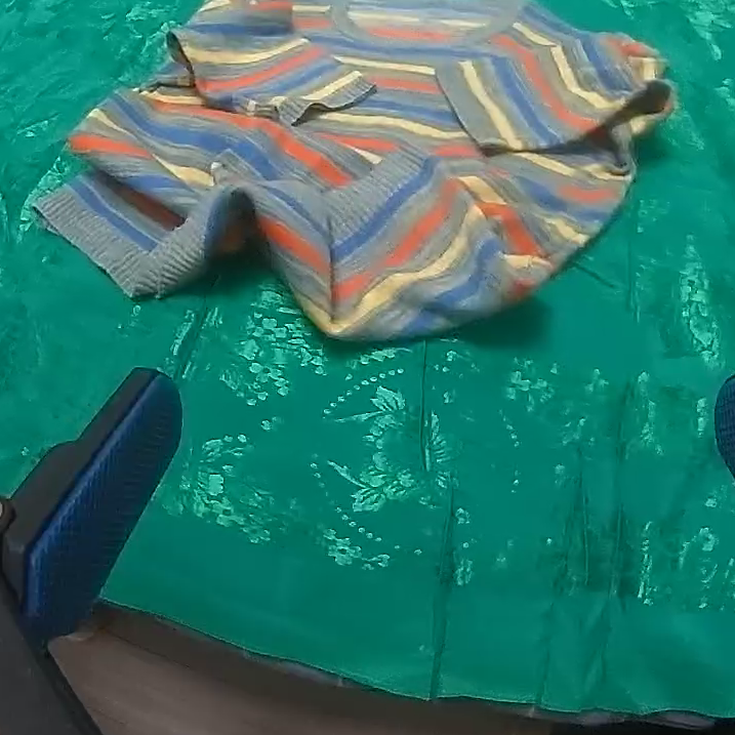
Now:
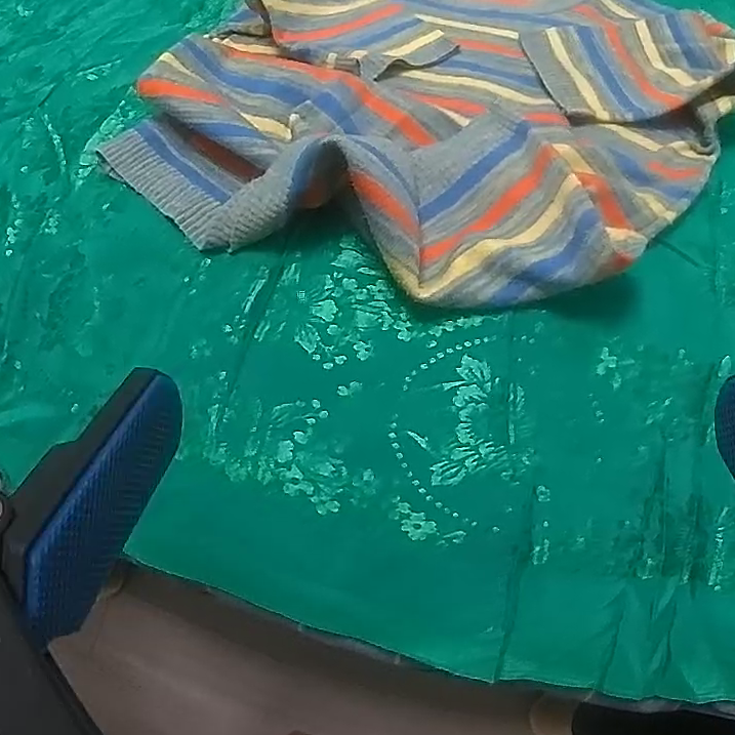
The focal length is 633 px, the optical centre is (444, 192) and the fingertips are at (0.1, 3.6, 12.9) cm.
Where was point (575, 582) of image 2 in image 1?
[503, 600]
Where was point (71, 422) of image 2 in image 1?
[23, 464]
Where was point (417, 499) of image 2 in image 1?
[341, 526]
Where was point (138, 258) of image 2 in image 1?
[76, 307]
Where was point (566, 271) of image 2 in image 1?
[471, 300]
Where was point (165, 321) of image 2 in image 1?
[103, 365]
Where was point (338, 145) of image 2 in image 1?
[247, 193]
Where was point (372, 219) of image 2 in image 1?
[284, 262]
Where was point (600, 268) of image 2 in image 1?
[503, 296]
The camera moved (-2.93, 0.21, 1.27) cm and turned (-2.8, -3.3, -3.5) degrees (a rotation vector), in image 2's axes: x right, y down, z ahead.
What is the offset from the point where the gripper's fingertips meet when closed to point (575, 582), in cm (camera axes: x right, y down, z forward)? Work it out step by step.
Same point in image 1: (503, 600)
Lens distortion: too large to triangulate
Estimated depth: about 24.0 cm
Right of the camera: about 5.9 cm
Down from the camera: about 17.5 cm
From the fingertips = (right, down, depth) - fingertips = (5.9, 17.5, 24.0) - (0.1, 3.6, 12.9) = (5.8, 13.9, 11.1) cm
Between the fingers? no
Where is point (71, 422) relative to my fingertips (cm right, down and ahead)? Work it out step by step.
Same point in image 1: (23, 464)
Lens distortion: too large to triangulate
Estimated depth: about 27.3 cm
Right of the camera: about -19.5 cm
Down from the camera: about 12.1 cm
From the fingertips = (right, down, depth) - fingertips = (-19.5, 12.1, 27.3) - (0.1, 3.6, 12.9) = (-19.6, 8.5, 14.4) cm
Between the fingers? no
